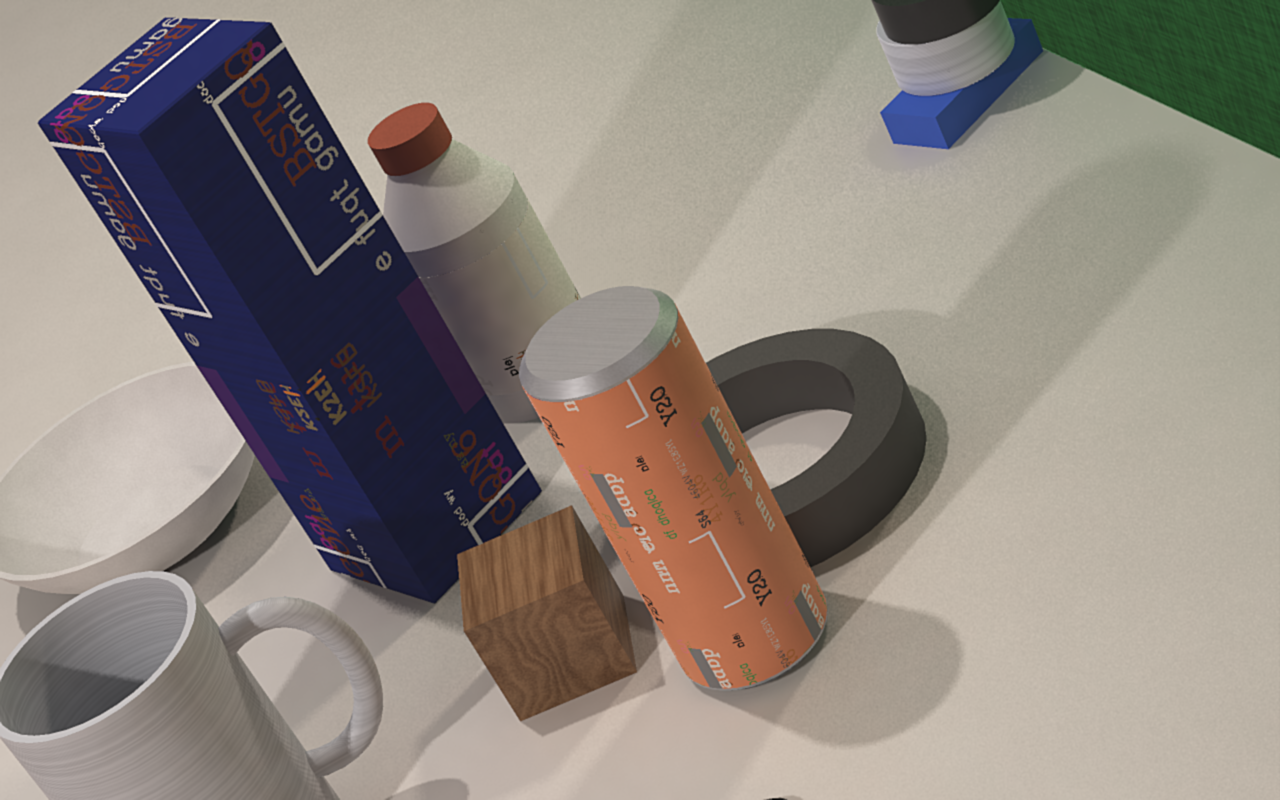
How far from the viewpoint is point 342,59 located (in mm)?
1357

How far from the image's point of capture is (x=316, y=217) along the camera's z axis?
2.769 ft

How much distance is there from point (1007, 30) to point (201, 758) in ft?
1.530

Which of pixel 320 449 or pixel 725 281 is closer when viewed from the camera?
pixel 320 449

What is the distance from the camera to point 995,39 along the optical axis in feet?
3.294

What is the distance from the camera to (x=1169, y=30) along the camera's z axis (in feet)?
4.252

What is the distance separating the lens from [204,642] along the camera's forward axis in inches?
30.15

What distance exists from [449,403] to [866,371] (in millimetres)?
155

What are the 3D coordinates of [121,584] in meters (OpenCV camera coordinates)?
(-0.171, 0.061, 0.801)

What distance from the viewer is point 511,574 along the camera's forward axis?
821 millimetres

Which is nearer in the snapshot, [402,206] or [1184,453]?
[1184,453]

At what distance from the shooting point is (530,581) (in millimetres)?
813

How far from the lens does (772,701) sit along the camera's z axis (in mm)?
784

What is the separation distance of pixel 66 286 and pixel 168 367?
232mm

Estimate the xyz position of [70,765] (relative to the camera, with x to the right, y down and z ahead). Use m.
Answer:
(-0.176, 0.113, 0.750)

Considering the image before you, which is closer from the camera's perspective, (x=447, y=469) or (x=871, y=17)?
(x=447, y=469)

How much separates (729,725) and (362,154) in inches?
21.44
